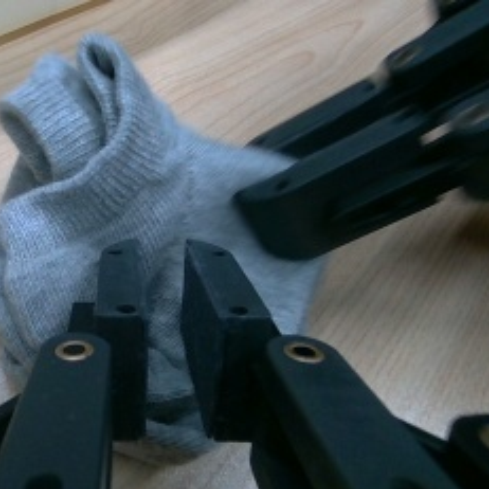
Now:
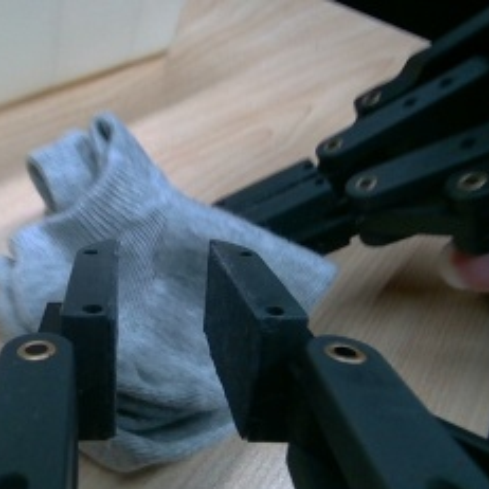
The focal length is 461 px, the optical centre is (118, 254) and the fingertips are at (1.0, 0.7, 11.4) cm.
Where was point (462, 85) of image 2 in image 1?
out of view
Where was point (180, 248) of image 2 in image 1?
[212, 207]
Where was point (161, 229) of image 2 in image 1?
[187, 186]
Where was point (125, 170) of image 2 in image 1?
[141, 115]
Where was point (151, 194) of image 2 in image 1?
[169, 143]
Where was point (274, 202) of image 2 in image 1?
[339, 146]
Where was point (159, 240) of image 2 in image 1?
[185, 200]
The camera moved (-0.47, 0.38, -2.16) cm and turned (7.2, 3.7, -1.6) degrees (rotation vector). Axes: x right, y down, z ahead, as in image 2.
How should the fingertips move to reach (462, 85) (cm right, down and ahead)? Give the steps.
In image 1: out of view, so can't triangulate
Depth ≈ 12.0 cm
Right of the camera = (x − centre x) × depth ÷ focal length = (462 − 118) × 12.0 ÷ 461 = 9.0 cm
Down from the camera = (y − centre y) × depth ÷ focal length = (85 − 254) × 12.0 ÷ 461 = -4.4 cm
Offset = (right, down, depth) − fingertips = (9.0, -4.4, 12.0) − (1.0, 0.7, 11.4) = (8.0, -5.1, 0.6) cm
Between the fingers? no
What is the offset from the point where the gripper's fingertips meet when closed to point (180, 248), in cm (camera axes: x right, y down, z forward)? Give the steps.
In image 1: (212, 207)
Lens distortion: small
With the camera's turn undone = (212, 207) rotated by (-7.2, -3.7, 1.6) degrees = (181, 267)
Shift in y = 267 − 248 = 19 px
Pixels from centre = 267 − 254 = 13 px
Depth = (focal length × move down − pixels from centre × move ahead) ÷ shift = (461 × 0.38 − 13 × (-2.16)) ÷ 19 = (175.18 − (-28.08)) ÷ 19 = 203.26 ÷ 19 = 10.7 cm
Right of the camera = (x − centre x) × depth ÷ focal length = (180 − 118) × 10.7 ÷ 461 = 1.4 cm
Down from the camera = (y − centre y) × depth ÷ focal length = (248 − 254) × 10.7 ÷ 461 = -0.1 cm
Offset = (right, down, depth) − fingertips = (1.4, -0.1, 10.7) − (1.0, 0.7, 11.4) = (0.4, -0.8, -0.7) cm
Between the fingers? maybe
